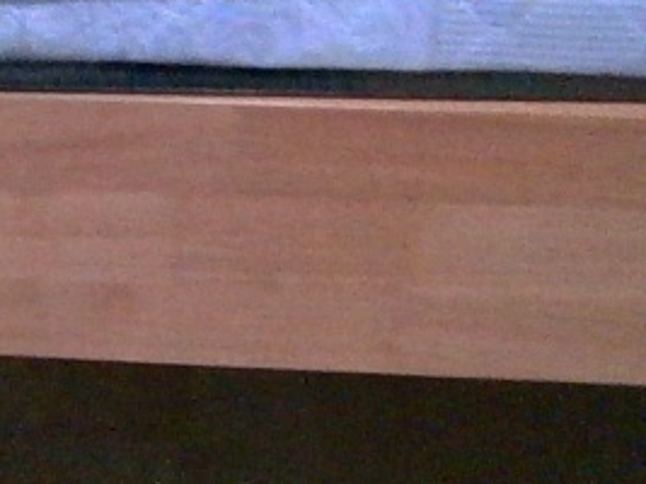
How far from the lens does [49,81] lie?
0.458m

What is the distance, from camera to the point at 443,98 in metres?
0.470

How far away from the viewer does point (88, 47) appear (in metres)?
0.452

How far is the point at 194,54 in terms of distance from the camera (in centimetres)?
45.6

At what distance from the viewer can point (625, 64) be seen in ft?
1.537

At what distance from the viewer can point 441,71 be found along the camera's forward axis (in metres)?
0.470

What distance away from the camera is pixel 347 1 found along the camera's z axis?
0.447 metres

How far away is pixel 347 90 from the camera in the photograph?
469 millimetres
